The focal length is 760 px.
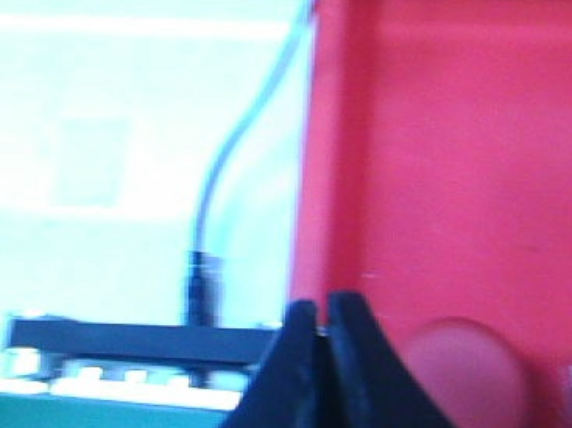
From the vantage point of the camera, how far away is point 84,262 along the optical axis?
0.321 m

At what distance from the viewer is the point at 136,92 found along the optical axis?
0.348 meters

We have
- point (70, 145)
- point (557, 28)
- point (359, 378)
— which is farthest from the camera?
point (70, 145)

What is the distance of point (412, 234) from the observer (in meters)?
0.301

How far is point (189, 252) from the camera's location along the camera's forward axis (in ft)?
1.035

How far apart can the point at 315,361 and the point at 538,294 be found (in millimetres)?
212

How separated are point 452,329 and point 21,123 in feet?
0.747

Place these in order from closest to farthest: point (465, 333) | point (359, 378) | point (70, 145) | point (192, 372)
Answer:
point (359, 378) < point (465, 333) < point (192, 372) < point (70, 145)

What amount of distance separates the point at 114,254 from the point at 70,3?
13.3 centimetres

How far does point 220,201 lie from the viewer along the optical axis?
32.2 cm

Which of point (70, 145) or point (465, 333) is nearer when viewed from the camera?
point (465, 333)

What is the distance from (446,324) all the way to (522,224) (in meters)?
0.097

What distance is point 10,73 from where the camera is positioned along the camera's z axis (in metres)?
0.362

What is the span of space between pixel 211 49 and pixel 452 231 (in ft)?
0.457

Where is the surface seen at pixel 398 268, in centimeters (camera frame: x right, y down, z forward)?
(4.4, 2.1, 29.7)

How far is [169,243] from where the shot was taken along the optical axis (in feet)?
1.046

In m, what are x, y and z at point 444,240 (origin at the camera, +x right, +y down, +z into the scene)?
(0.062, 0.010, 0.298)

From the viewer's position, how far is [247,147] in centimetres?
32.8

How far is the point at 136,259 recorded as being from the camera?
318mm

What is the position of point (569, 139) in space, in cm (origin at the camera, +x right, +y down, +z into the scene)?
(11.4, -3.0, 30.1)

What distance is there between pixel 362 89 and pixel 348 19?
0.030 m

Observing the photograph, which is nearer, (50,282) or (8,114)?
(50,282)

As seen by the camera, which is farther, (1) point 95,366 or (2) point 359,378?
(1) point 95,366
